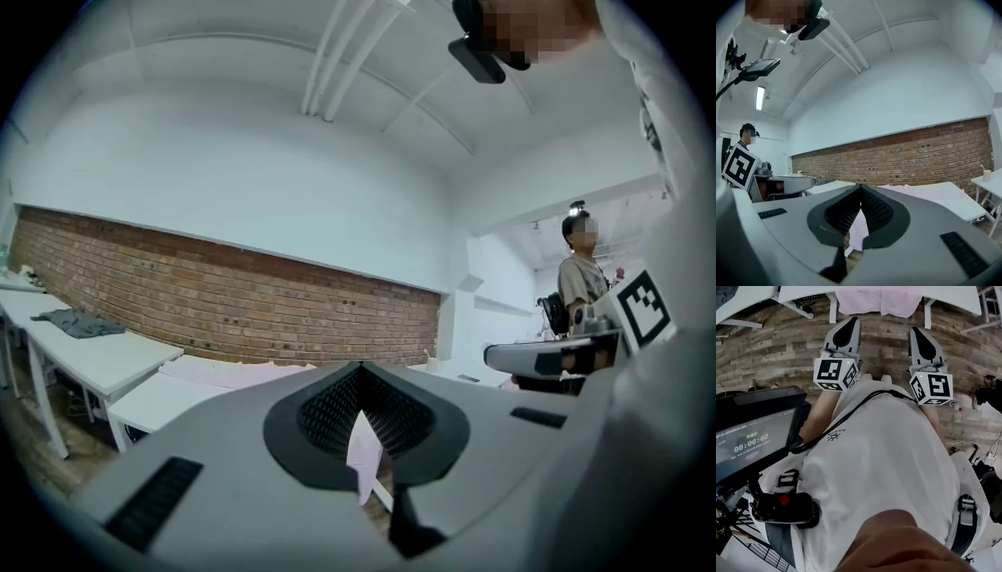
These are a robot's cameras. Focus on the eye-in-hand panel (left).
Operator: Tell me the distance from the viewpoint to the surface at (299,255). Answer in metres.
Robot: 0.651
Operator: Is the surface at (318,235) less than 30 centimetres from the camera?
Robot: no
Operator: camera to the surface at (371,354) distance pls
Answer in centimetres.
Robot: 90.7
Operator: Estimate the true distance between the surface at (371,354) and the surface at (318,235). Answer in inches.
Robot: 27.1
